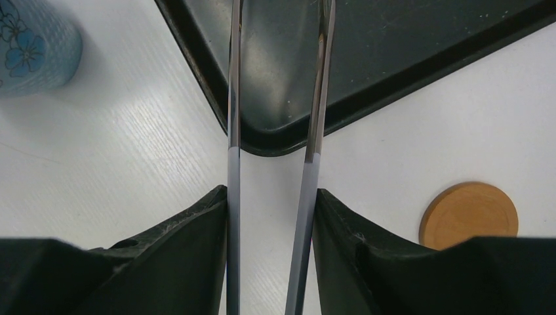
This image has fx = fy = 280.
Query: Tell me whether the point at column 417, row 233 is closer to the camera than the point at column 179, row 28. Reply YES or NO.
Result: NO
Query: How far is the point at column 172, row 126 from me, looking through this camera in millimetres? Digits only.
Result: 218
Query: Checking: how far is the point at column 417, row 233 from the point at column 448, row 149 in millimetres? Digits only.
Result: 78
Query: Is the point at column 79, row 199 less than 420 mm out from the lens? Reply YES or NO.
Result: YES
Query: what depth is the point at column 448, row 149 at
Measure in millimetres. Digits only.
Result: 240
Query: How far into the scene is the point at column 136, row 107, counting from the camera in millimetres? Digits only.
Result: 213
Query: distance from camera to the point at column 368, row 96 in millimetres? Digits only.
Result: 218
